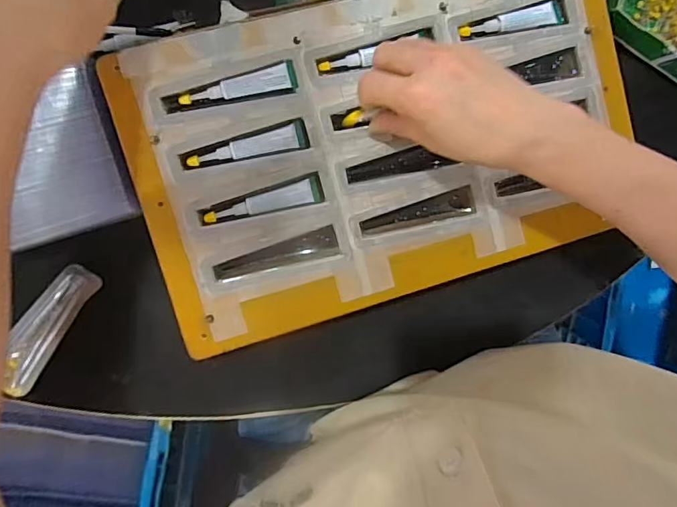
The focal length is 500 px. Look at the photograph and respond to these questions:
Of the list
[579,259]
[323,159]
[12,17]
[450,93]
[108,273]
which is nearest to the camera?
[12,17]

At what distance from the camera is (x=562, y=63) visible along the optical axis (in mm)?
380

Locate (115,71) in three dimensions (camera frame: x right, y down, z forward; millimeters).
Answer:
(-154, -127, 341)

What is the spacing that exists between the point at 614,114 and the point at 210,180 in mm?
328

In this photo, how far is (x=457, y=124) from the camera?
0.931 feet

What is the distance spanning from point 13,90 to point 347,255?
0.230 meters

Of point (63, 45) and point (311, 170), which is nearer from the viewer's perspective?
point (63, 45)

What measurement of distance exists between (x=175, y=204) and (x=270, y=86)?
10.8 centimetres

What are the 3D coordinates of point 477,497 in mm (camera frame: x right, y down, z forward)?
(57, 97, 216)

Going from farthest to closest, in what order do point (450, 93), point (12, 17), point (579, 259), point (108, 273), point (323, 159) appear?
1. point (579, 259)
2. point (108, 273)
3. point (323, 159)
4. point (450, 93)
5. point (12, 17)

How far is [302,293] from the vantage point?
1.266 ft

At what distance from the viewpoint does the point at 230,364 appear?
428mm

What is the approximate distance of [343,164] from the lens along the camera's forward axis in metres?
0.370

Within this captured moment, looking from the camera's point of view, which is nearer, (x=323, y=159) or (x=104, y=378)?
(x=323, y=159)

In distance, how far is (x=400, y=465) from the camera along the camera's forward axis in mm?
245

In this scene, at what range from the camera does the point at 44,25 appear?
23.9cm

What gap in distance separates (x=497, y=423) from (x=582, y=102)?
27.0 centimetres

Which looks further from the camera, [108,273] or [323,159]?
[108,273]

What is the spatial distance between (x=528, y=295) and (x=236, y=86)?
30.1cm

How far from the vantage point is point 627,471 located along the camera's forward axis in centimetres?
20.8

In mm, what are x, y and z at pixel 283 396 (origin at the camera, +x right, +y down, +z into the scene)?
(-44, 117, 443)

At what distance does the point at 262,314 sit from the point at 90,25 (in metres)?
0.222

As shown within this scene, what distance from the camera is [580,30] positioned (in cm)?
36.9
